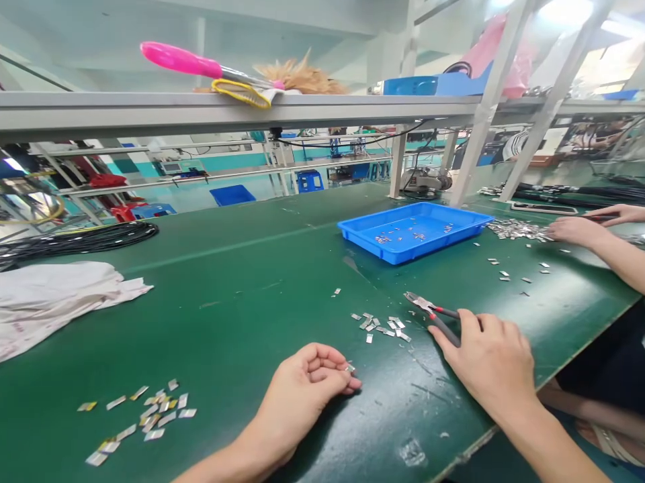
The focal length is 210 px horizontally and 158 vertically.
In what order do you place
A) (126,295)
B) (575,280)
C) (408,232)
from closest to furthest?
(575,280) < (126,295) < (408,232)

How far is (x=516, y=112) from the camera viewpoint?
637 mm

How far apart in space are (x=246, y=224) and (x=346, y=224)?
410mm

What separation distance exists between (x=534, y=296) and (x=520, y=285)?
35 mm

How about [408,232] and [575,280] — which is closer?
[575,280]

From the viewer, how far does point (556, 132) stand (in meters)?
1.33

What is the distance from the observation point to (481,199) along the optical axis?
2.847ft

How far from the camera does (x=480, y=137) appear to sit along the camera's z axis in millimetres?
570

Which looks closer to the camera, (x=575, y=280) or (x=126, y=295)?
(x=575, y=280)

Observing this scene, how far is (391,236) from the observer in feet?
1.99

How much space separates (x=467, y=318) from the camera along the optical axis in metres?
0.27

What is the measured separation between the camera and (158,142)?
8.006ft

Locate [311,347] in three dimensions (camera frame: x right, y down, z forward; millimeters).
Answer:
(-13, 172, 254)

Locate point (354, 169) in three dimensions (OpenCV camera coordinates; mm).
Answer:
(679, -2013, 4331)

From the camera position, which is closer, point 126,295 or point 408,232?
point 126,295

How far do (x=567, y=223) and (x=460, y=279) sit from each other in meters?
0.32

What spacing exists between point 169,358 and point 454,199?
91.6cm

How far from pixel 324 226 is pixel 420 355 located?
0.54 metres

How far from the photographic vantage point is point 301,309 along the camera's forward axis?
0.38 metres

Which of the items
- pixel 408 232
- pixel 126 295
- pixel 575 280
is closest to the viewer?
pixel 575 280

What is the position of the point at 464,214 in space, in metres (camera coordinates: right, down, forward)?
(0.451, -0.113, 0.638)

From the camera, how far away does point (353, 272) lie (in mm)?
467

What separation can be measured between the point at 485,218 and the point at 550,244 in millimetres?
162
